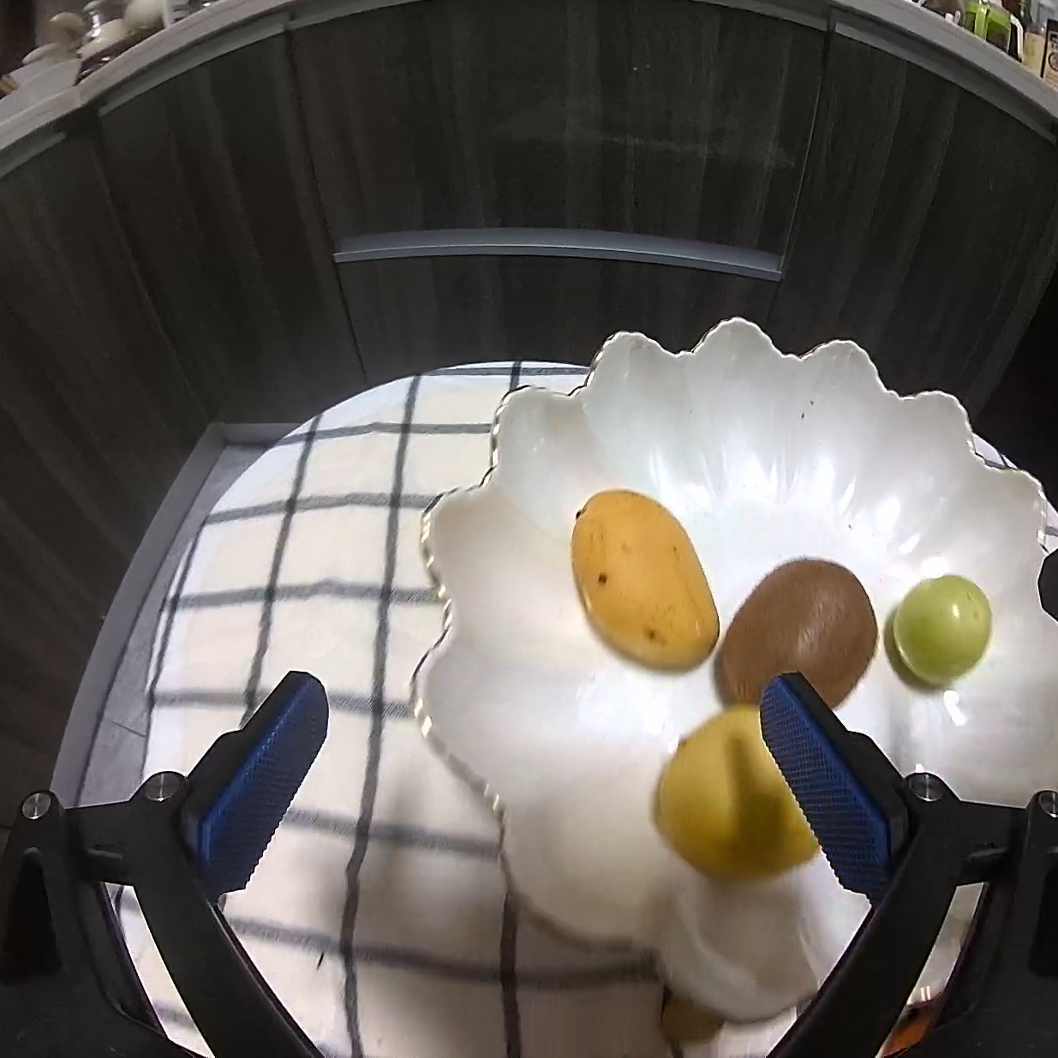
- true width of the yellow mango at (x=637, y=572): 0.047m
- the yellow mango at (x=637, y=572) longest dimension: 0.075m
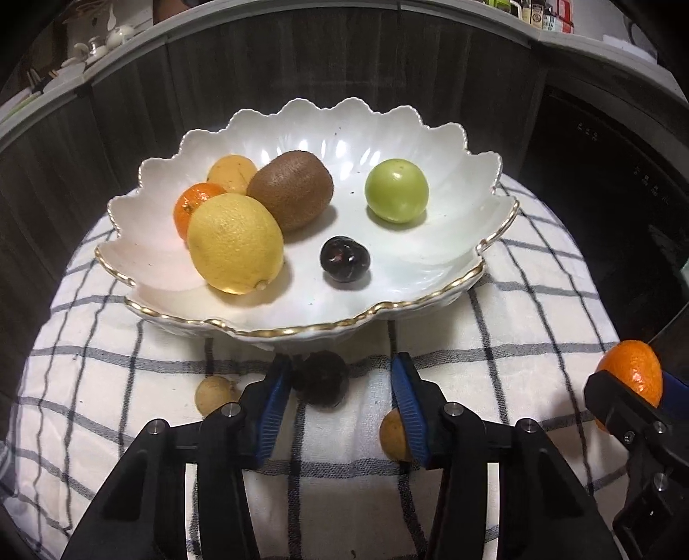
- true width of the dark cherry at (x=345, y=259): 0.028m
